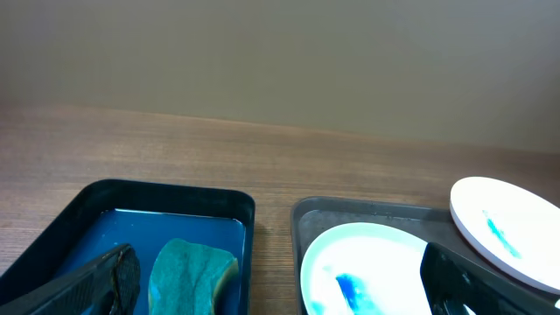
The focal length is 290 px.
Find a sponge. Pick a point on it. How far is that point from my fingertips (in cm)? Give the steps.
Where the fingertips would meet: at (278, 258), depth ≈ 9.5 cm
Sponge: at (193, 276), depth ≈ 24.3 cm
Ahead = object depth - fingertip depth = 24.3 - 9.5 = 14.8 cm
Right of the fingertips ≈ -7.4 cm
Down from the fingertips ≈ 6.7 cm
Straight-line distance = √(ahead² + right² + down²) = √(14.8² + (-7.4)² + 6.7²) = 17.9 cm
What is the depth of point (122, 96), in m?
0.556
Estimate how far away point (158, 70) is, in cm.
53.5
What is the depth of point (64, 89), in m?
0.540
